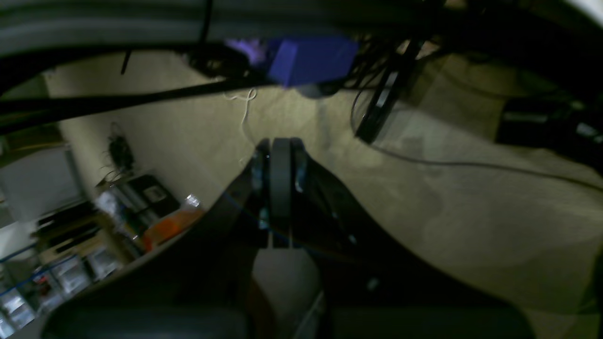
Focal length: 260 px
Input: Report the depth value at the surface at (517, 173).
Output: 455 millimeters
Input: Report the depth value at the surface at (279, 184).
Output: 90 millimeters
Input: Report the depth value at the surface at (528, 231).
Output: 480 millimeters
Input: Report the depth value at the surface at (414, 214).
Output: 605 millimeters
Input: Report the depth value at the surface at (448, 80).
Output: 466 millimeters
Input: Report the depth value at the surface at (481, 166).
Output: 486 millimeters
